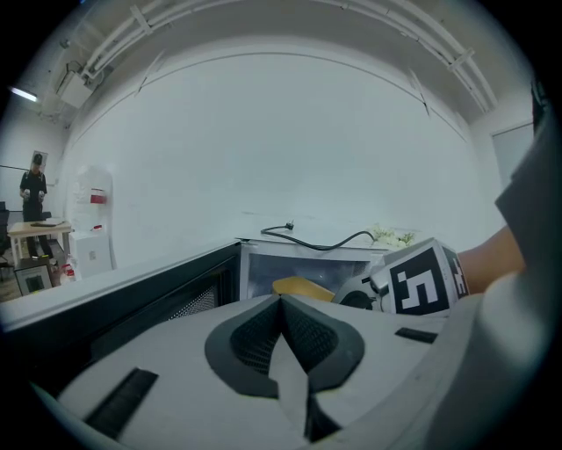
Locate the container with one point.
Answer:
(299, 287)

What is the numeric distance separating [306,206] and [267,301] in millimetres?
526

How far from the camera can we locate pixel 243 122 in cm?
56.3

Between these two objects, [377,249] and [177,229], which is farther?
[177,229]

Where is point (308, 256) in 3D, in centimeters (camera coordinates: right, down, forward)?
(5.8, 6.8, 27.4)

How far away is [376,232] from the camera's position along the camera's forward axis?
558 millimetres

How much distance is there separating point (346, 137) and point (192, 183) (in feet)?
2.670

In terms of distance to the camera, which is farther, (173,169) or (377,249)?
(173,169)

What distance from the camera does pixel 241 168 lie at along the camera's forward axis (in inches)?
22.75

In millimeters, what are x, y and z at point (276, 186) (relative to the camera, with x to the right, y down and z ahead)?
(-23, -170, 581)

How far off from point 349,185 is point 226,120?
0.711 meters

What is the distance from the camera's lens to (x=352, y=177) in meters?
0.573

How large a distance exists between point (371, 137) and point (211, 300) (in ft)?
3.016

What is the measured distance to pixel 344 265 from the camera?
39.7 cm

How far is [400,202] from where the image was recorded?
579 millimetres

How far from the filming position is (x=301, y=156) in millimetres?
569

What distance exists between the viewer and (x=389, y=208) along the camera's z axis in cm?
58.2
